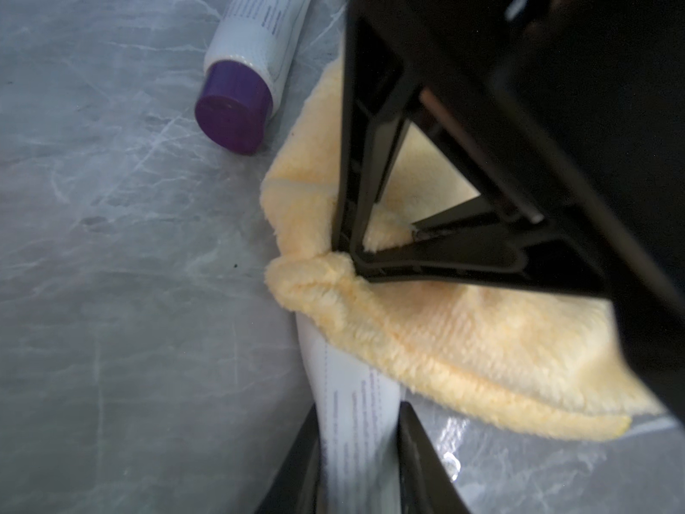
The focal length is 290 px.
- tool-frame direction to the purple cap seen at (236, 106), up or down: up
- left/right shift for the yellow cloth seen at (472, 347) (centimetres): right by 3.1
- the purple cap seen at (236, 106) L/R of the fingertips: left
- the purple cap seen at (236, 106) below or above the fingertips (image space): above
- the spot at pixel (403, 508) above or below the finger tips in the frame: below
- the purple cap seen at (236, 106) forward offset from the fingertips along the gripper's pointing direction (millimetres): 57
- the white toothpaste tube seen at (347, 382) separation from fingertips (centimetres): 2.0
